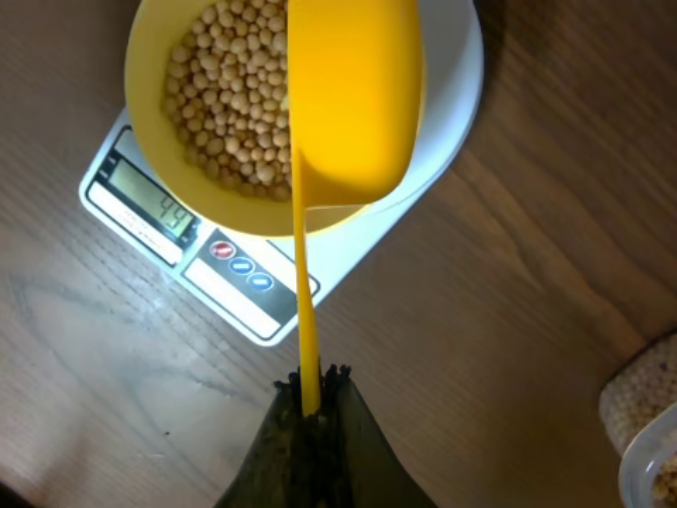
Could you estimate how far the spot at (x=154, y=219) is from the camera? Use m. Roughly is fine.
The spot at (x=154, y=219) sits about 0.26 m away.

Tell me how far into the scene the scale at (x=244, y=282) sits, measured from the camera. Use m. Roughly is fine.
It's 0.27 m away.

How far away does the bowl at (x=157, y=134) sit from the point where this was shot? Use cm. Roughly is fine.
About 19 cm from the camera.

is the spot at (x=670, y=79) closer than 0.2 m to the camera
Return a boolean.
False

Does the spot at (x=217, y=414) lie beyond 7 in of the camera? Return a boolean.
True

